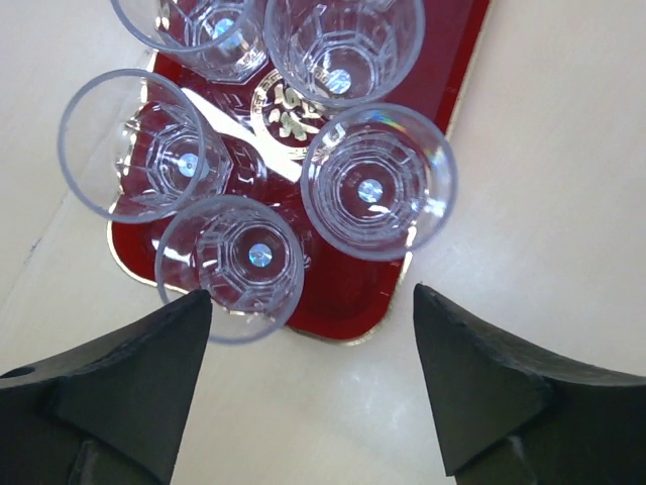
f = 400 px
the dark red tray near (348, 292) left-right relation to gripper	right
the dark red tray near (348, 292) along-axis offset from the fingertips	2.0 in
